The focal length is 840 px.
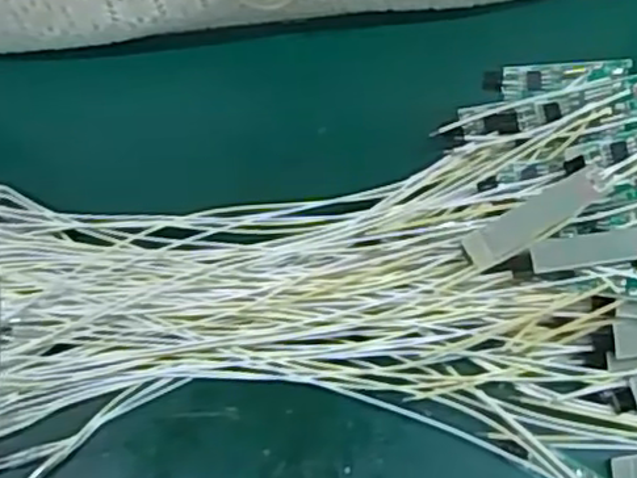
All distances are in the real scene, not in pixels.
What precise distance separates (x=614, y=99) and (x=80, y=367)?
0.144 meters

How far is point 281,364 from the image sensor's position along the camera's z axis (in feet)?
0.654

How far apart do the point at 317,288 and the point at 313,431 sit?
3.3cm

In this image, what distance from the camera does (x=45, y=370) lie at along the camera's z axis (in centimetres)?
21.4

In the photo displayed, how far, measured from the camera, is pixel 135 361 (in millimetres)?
210

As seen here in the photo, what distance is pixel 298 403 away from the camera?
7.89 inches

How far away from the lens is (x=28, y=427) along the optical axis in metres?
0.210

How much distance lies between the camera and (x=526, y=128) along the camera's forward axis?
7.83 inches

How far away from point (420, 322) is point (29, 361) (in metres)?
0.096

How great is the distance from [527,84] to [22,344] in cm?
14.0

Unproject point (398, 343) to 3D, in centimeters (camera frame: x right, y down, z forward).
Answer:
(1.9, 2.4, 19.5)

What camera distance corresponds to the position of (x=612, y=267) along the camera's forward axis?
6.99 inches

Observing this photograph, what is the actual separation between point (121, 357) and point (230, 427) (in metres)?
0.033

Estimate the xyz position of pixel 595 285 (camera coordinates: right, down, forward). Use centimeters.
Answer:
(6.2, 1.0, 18.0)

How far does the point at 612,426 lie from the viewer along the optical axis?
0.593ft

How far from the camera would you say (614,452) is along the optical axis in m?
0.180

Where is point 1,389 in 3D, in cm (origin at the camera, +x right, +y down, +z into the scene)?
(-7.4, 3.6, 21.1)

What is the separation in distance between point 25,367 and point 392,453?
91 millimetres
